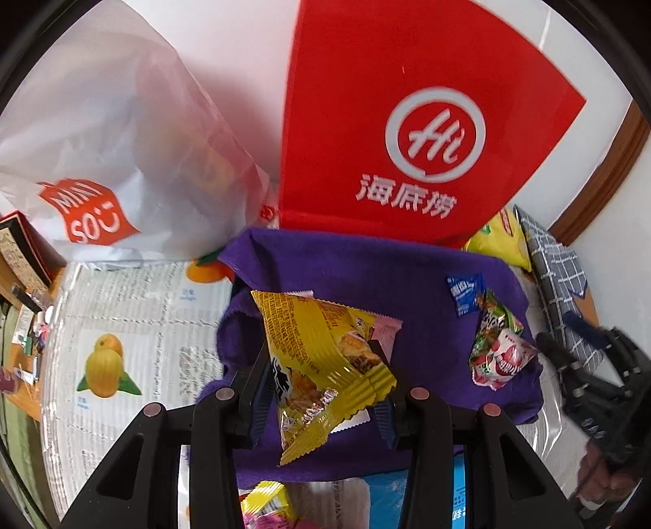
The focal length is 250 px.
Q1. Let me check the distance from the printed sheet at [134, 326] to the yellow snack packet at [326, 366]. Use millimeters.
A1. That's roughly 210 millimeters.

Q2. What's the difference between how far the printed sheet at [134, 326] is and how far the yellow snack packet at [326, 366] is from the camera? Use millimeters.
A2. 108 millimeters behind.

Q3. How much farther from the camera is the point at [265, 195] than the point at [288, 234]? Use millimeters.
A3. The point at [265, 195] is farther by 39 millimeters.

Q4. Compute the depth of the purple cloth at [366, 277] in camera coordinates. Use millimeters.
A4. Somewhere near 253 millimeters.

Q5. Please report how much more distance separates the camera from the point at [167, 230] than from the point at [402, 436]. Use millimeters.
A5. Around 107 millimeters deeper.

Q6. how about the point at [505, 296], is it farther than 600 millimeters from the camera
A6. no

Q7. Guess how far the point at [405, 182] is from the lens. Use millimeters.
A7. Approximately 189 millimeters.

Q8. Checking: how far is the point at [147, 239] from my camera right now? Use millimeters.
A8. Roughly 168 millimeters.

